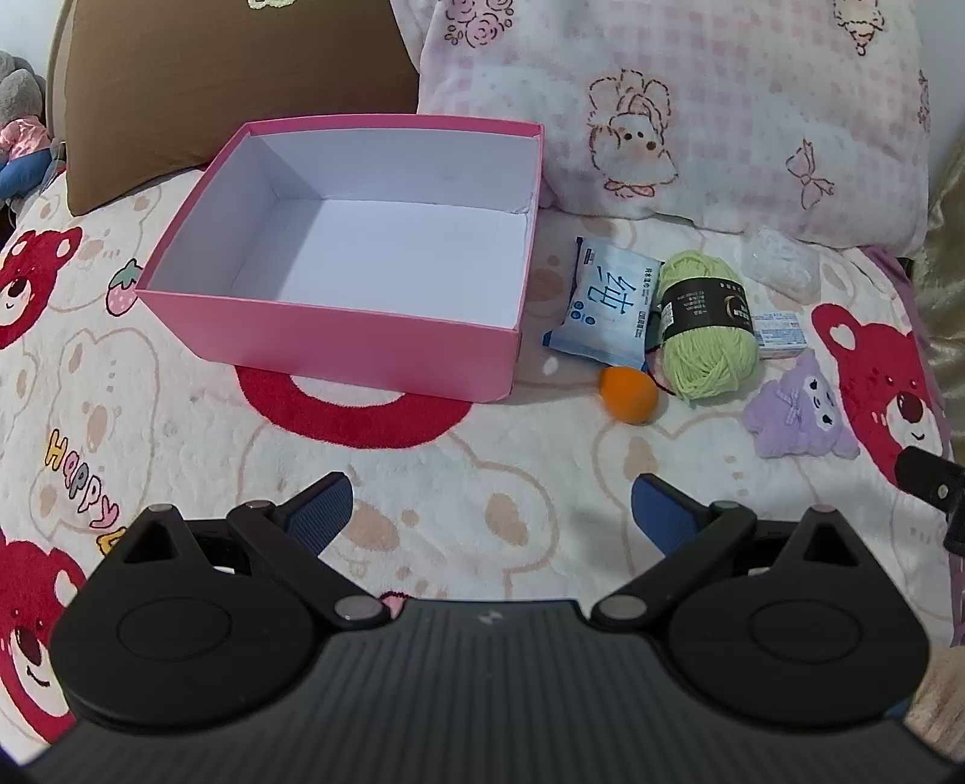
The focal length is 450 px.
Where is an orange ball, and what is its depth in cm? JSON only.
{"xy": [628, 393], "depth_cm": 32.0}
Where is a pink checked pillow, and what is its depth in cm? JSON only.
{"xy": [728, 115], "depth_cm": 34.6}
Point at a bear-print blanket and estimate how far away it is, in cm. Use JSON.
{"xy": [507, 499], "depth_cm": 30.5}
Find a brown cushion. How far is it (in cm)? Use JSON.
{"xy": [162, 77], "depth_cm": 35.5}
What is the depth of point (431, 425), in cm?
32.9
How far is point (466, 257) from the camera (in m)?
0.399
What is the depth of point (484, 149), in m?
0.356
